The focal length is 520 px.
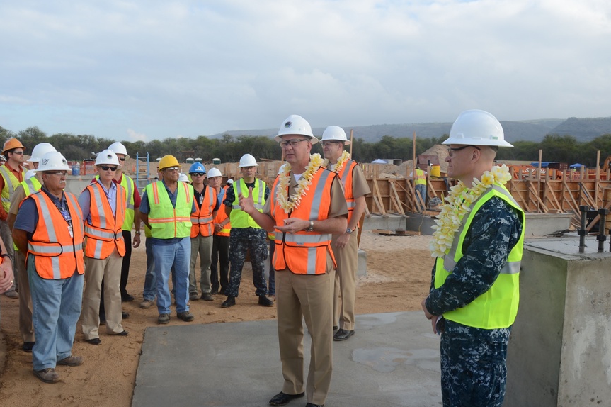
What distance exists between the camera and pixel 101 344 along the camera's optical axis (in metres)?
5.58

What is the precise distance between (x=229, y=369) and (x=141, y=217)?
2859mm

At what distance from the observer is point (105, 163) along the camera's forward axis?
19.1 ft

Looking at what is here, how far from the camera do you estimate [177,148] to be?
56.7 meters

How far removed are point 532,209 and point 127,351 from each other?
24186 mm

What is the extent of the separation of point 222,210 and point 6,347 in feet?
12.6

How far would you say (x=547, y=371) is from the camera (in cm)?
307

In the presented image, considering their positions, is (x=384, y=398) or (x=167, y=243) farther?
(x=167, y=243)

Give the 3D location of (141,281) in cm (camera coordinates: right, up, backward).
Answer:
(-291, -139, -922)

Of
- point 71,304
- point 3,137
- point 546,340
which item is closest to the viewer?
point 546,340

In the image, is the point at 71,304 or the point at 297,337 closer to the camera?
the point at 297,337

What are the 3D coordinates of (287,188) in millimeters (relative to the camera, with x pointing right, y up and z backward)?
(-141, 115, -4157)

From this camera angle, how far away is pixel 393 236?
16393 millimetres

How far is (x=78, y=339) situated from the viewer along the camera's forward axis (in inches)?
227

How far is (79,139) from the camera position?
54.4 meters

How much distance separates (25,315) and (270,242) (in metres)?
3.74

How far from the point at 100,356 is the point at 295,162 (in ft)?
9.71

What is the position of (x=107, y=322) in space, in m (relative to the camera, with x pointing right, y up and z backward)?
(-2.24, -1.35, -5.87)

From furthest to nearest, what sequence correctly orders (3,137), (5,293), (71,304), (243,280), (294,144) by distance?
(3,137), (243,280), (5,293), (71,304), (294,144)

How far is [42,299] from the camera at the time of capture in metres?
4.59

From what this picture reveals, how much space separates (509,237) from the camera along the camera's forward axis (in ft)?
8.21

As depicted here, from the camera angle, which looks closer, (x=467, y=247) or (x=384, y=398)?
(x=467, y=247)

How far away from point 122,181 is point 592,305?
5.90m
